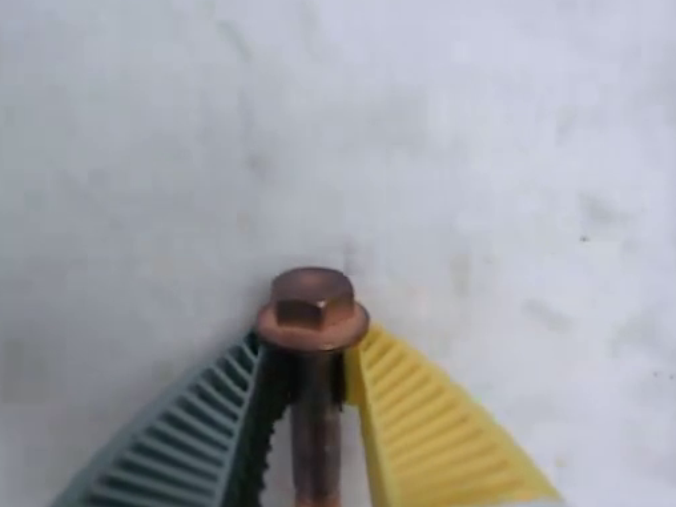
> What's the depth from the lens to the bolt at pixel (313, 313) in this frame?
11.2 centimeters
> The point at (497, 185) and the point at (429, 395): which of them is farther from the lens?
The point at (497, 185)
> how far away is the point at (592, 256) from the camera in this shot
13.0 centimeters
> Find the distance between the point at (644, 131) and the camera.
12.2 centimeters
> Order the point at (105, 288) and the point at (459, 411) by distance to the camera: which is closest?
The point at (459, 411)
